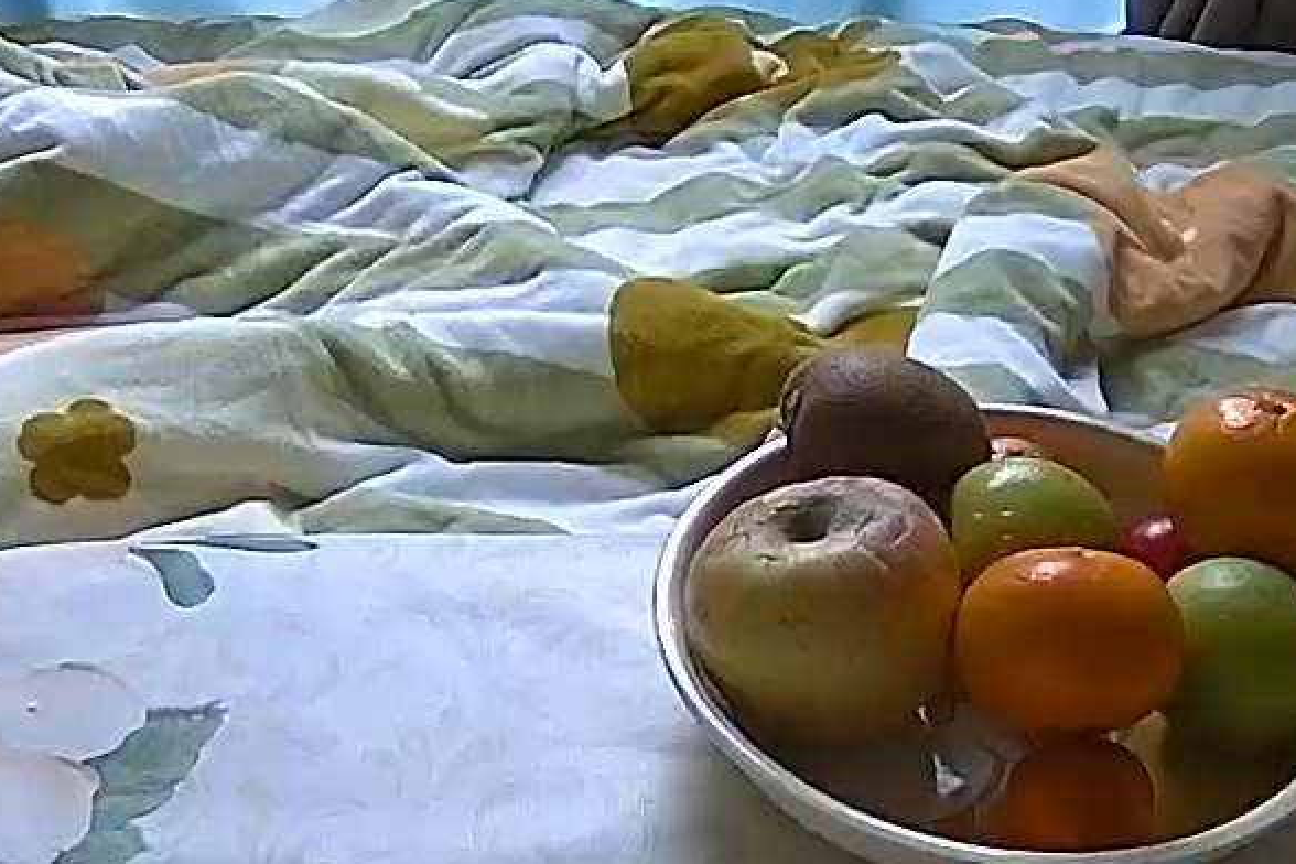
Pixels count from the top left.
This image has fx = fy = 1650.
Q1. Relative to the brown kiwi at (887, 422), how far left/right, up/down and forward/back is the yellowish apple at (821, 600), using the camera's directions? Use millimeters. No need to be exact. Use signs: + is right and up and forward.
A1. [-22, -50, -64]

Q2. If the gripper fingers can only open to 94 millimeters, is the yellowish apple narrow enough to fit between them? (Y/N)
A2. Y.

